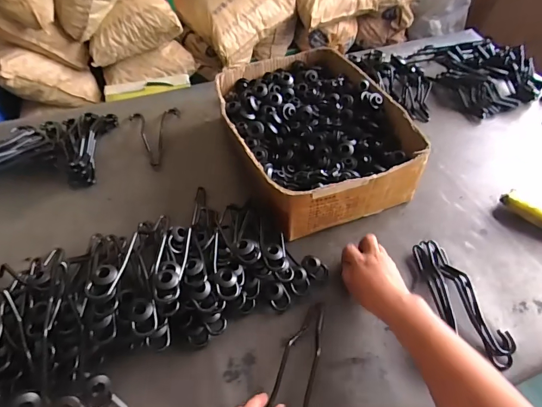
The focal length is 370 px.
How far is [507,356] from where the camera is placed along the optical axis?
53.3 centimetres

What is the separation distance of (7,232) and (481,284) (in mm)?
864

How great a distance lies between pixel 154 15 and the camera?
163.0cm

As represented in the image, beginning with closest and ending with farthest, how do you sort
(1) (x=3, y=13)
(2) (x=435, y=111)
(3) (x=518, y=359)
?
1. (3) (x=518, y=359)
2. (2) (x=435, y=111)
3. (1) (x=3, y=13)

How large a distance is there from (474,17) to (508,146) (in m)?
1.60

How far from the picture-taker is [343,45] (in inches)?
82.29

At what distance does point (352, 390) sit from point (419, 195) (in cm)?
41.8

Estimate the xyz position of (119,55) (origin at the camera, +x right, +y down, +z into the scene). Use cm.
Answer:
(-70.9, -69.3, 172.8)

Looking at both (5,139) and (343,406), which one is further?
(5,139)

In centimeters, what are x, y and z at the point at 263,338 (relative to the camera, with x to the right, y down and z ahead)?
(-1.1, 21.0, 56.9)

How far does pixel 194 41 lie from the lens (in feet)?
6.24

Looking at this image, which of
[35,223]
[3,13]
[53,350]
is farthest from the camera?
[3,13]

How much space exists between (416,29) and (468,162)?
5.212ft

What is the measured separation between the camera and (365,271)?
56.1 centimetres

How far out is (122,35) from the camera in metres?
1.66

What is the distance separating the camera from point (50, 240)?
2.261 feet

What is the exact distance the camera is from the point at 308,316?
0.58 metres

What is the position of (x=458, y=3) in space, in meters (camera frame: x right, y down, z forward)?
(0.984, -1.051, 1.925)

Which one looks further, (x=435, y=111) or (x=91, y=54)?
(x=91, y=54)

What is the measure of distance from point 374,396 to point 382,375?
3.2cm

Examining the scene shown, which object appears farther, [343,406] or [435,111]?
[435,111]

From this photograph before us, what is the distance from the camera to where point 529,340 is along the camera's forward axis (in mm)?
557

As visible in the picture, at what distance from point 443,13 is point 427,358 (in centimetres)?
204.6
